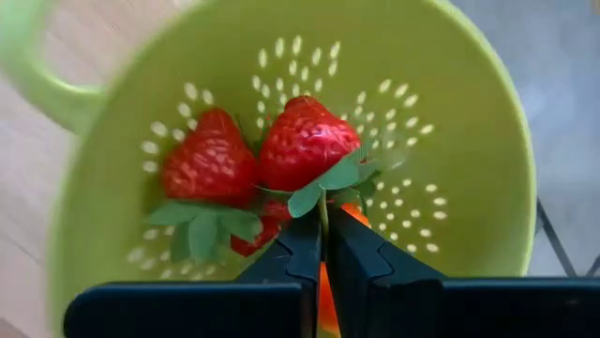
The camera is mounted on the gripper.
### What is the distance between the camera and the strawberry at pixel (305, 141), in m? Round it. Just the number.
0.11

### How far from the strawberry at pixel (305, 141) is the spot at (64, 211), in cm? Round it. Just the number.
7

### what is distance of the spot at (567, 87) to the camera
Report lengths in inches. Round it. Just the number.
73

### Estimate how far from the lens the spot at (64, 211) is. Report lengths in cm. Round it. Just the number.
6

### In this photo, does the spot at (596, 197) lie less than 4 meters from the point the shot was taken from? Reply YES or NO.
YES.

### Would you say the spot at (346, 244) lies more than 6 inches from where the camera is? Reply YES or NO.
NO.

